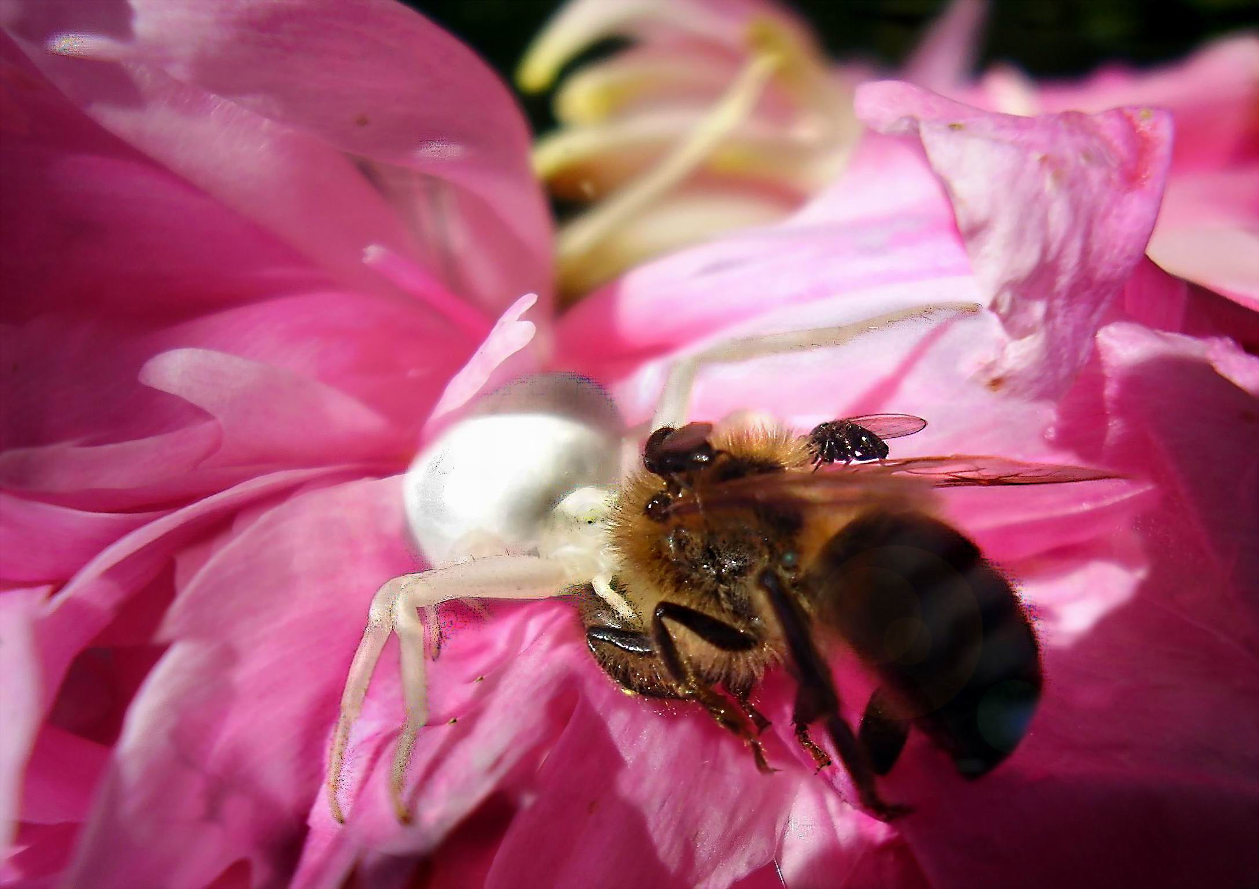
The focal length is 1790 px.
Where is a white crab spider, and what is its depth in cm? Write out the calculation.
Pixel: (524, 514)
Opposite edges: (328, 771), (967, 302)
Apparent size = sqrt((967 - 328)**2 + (771 - 302)**2) = 793 px
True size ~ 2.1 cm
Distance = focal length * true size / apparent size = 1790 * 2.1 / 793 = 4.7 cm
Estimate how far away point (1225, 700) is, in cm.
4.6
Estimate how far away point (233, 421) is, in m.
0.047
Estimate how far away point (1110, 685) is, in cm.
4.7
